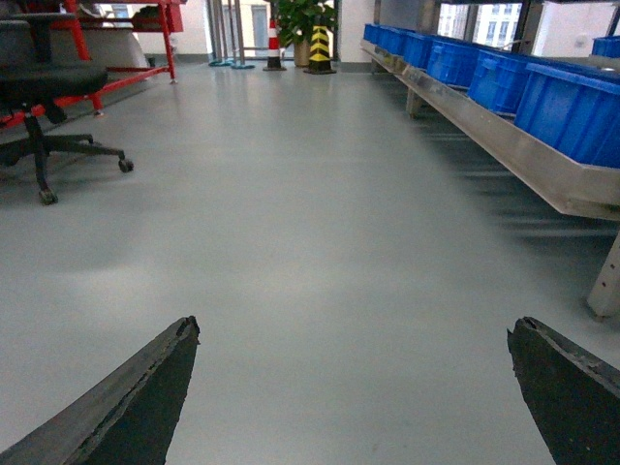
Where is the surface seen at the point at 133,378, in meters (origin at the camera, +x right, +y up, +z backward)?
(-0.036, -0.027, -0.077)

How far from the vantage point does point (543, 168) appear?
889 millimetres

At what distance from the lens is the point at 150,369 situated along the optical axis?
3.15 inches

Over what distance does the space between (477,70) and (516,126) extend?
0.460m

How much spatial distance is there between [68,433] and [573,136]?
1.018 m

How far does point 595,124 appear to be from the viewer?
79.2cm

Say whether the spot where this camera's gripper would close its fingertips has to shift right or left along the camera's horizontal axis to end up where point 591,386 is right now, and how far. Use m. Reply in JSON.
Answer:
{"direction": "right", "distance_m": 0.043}

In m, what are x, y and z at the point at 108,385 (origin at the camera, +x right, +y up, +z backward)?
(-0.041, -0.028, -0.076)

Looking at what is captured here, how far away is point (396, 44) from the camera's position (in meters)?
2.491

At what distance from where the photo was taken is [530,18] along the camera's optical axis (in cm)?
224.3

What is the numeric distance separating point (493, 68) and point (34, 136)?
178.6cm

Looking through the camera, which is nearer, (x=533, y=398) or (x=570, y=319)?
(x=533, y=398)

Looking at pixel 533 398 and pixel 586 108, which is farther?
pixel 586 108

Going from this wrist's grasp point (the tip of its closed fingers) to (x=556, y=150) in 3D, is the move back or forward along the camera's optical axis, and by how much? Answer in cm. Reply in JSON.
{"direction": "forward", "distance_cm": 74.8}

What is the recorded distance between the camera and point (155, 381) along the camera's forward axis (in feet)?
0.266

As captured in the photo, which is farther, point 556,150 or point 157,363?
point 556,150

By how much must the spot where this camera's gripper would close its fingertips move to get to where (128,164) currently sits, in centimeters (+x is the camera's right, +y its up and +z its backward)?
(-85.8, 37.2, -164.7)

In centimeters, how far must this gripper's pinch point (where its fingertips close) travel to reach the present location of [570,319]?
104.4

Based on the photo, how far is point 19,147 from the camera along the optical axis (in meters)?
1.599

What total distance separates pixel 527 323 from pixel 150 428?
0.088 metres

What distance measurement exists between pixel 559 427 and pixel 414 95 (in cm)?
263.6

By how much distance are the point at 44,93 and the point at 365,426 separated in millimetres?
1528

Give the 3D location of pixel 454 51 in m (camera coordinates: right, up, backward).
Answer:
(0.545, 0.748, -1.520)

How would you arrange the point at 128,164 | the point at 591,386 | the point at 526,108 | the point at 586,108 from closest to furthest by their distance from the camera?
the point at 591,386
the point at 586,108
the point at 526,108
the point at 128,164

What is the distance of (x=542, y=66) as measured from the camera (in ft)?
3.132

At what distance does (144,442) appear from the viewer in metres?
0.079

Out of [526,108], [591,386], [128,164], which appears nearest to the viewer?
[591,386]
